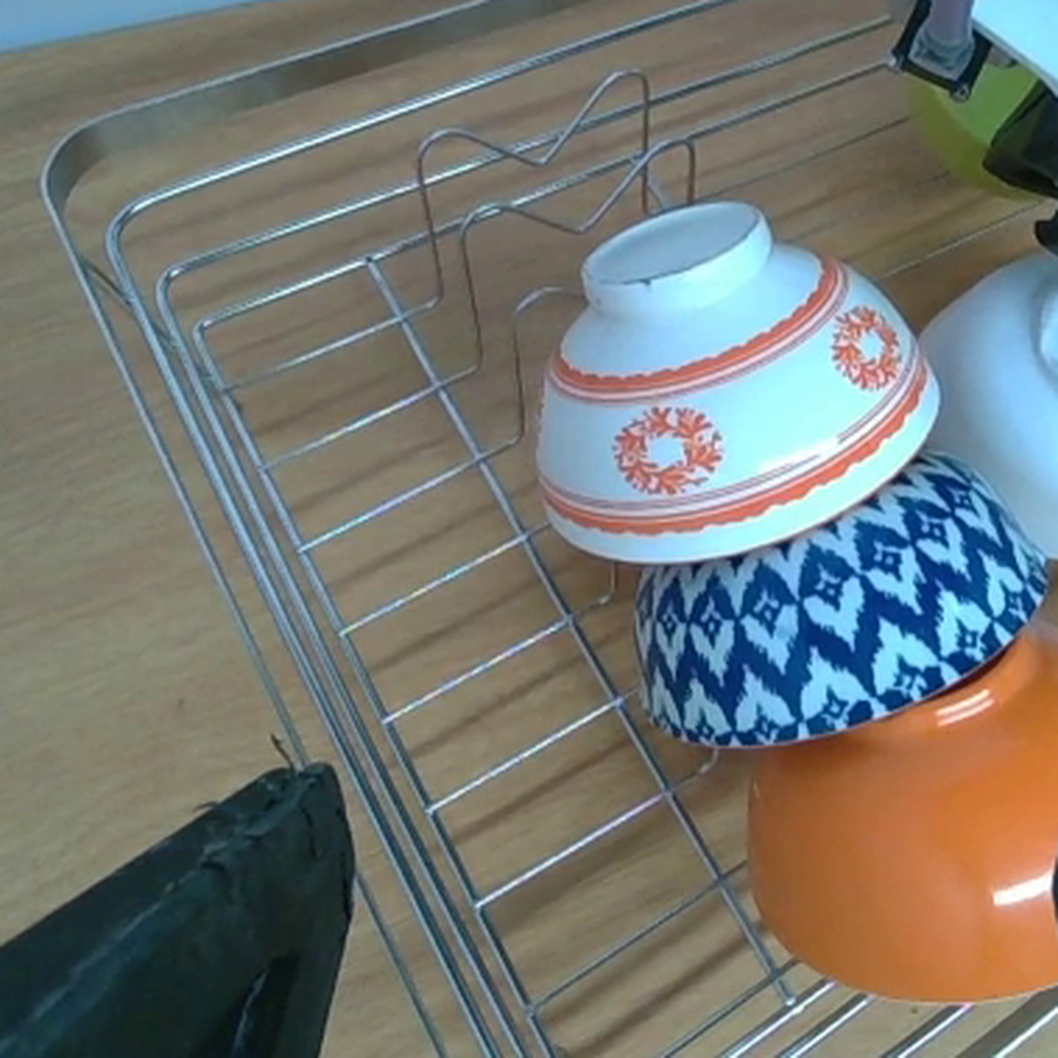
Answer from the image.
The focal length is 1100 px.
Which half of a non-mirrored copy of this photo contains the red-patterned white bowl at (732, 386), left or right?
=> right
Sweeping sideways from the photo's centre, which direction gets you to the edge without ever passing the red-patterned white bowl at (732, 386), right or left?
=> left
